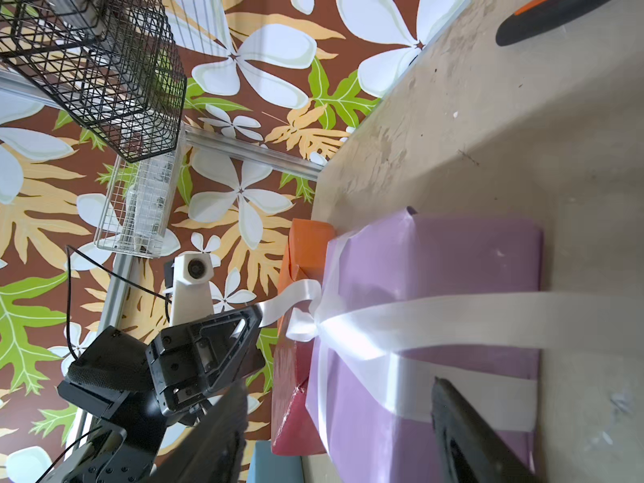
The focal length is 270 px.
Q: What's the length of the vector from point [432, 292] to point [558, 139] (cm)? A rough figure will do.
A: 11 cm.
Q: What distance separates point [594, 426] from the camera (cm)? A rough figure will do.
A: 10 cm.
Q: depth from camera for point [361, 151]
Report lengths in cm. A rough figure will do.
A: 43 cm.
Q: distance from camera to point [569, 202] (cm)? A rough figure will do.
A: 13 cm.
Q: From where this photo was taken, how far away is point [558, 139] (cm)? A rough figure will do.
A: 14 cm.
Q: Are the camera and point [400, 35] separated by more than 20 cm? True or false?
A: True.
